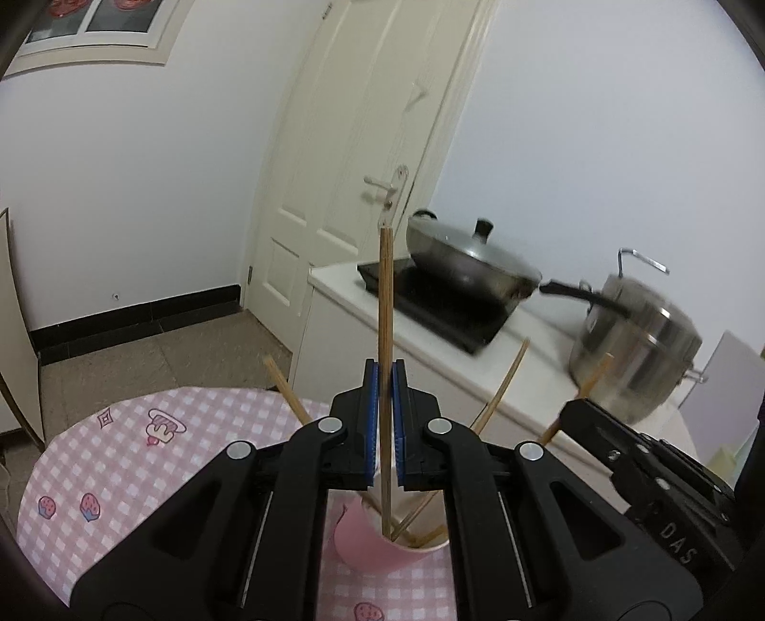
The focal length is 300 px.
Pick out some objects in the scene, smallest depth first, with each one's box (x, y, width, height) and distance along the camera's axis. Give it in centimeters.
white kitchen counter: [308, 264, 388, 207], 45.4 cm
stainless steel pot: [406, 210, 136, 102], 48.7 cm
black induction cooktop: [358, 258, 151, 96], 48.8 cm
white door: [246, 0, 232, 351], 95.3 cm

